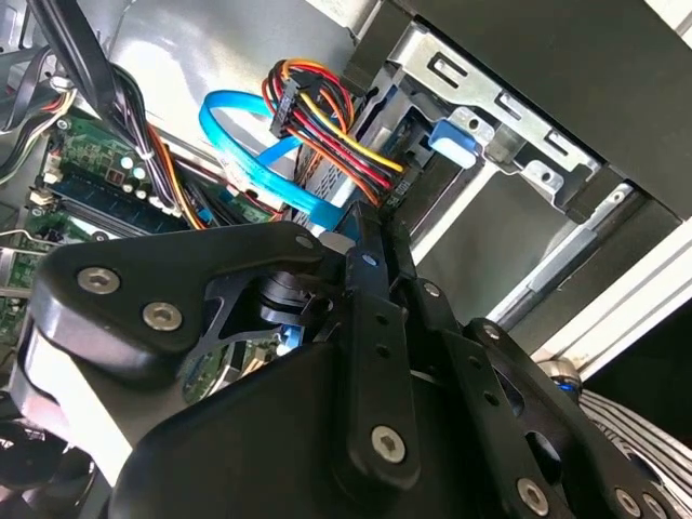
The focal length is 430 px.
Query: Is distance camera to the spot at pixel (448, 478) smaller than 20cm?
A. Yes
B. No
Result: A.
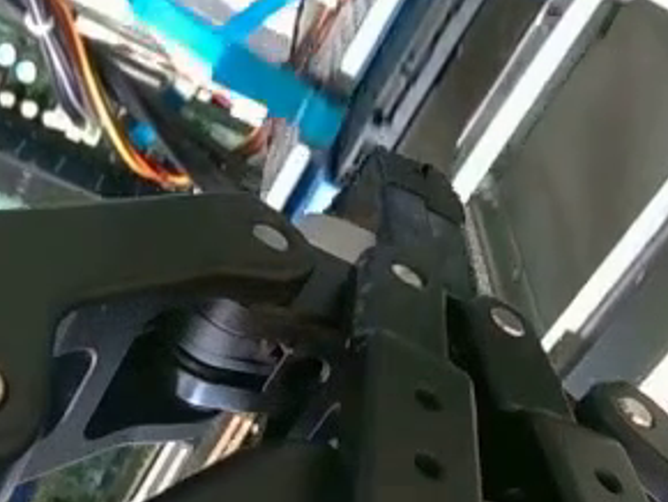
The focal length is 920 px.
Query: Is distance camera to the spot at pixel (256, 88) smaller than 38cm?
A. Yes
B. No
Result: A.
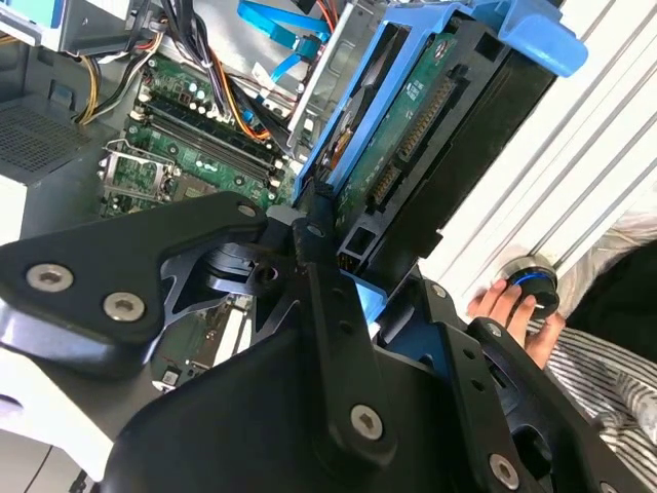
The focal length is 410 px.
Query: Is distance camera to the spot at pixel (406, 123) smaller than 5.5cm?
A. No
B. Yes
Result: A.
